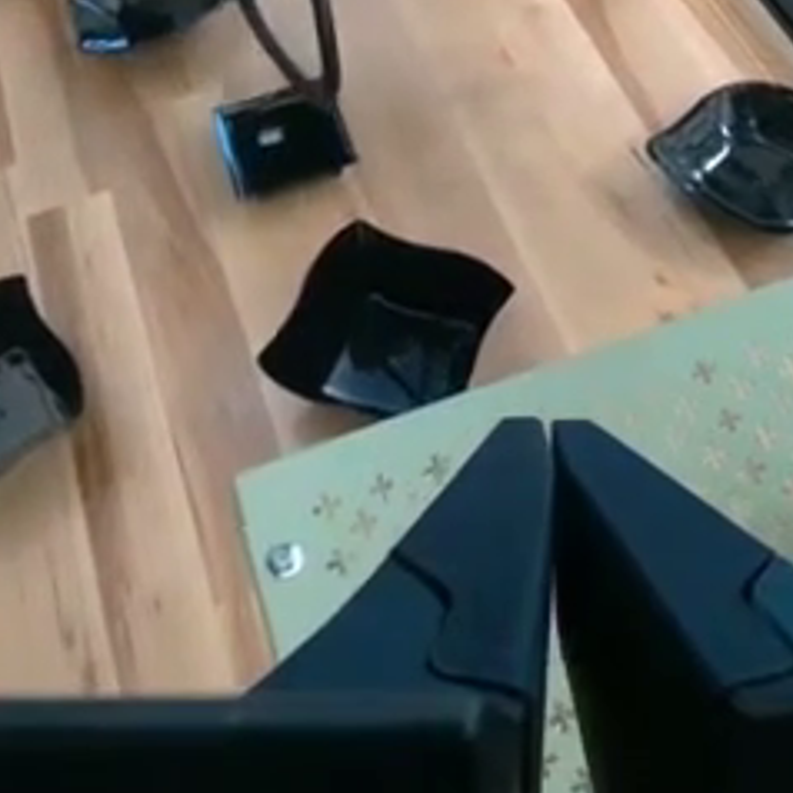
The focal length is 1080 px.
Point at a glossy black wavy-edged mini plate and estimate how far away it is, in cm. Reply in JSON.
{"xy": [374, 351], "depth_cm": 45.6}
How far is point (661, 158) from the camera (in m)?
0.512
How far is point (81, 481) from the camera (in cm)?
47.0
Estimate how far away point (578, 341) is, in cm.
48.5
